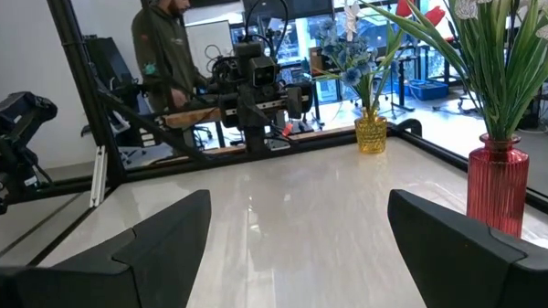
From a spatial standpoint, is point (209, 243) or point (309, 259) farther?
point (209, 243)

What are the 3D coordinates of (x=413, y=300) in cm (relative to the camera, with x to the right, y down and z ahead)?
(13.6, 14.2, 28.3)

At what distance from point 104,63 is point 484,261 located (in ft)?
13.808

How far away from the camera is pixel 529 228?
0.353 metres

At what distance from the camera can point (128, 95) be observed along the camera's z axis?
191.4 centimetres

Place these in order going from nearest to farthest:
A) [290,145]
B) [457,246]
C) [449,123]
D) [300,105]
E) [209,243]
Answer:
[457,246]
[209,243]
[300,105]
[290,145]
[449,123]

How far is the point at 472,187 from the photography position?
32.1cm

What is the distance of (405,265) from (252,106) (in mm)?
355

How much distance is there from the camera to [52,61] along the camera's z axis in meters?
3.575

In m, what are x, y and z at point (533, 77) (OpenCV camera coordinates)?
(0.234, -0.069, 0.259)

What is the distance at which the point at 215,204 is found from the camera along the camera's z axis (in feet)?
1.838

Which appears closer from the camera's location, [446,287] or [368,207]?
[446,287]

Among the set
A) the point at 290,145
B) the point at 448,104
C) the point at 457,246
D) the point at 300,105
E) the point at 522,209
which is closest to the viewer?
the point at 457,246

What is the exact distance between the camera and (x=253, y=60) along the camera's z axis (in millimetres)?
557

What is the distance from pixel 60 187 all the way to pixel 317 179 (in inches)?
24.88

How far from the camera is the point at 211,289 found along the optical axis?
13.46 inches

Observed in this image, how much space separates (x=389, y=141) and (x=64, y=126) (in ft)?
14.098

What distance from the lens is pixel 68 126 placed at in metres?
3.829

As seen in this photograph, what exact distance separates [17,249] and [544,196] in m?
0.822

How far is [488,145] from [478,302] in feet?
0.973

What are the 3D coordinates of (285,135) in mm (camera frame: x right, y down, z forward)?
(33, -52, 840)

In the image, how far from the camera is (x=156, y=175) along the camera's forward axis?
2.508 ft

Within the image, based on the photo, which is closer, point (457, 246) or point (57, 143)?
point (457, 246)
